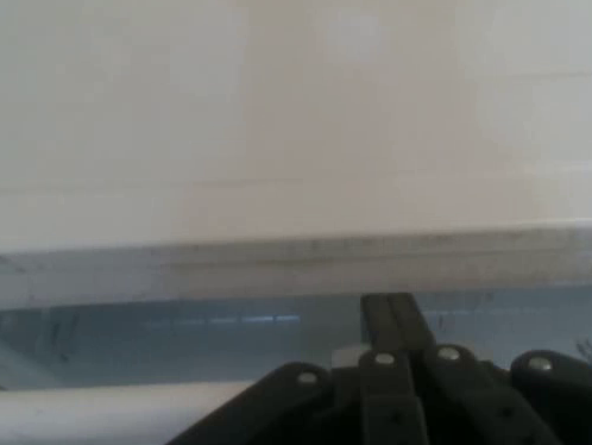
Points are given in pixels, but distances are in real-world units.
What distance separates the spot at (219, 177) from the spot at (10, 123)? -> 73 mm.
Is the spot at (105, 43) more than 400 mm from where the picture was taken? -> No.
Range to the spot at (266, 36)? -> 245 mm.
